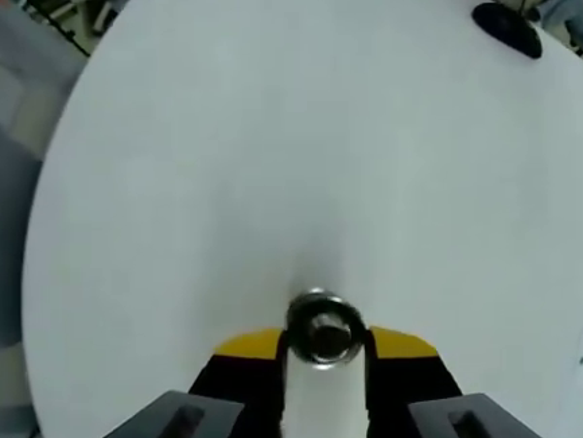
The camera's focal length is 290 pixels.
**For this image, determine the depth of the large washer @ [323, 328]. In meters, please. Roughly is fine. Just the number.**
0.11

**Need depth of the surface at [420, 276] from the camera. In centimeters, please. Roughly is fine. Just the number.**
18

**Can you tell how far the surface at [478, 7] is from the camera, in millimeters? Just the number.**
209

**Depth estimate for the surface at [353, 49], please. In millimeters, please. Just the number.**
207

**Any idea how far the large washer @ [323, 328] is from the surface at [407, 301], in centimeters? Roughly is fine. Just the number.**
9

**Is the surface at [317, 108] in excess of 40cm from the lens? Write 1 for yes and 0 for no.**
0

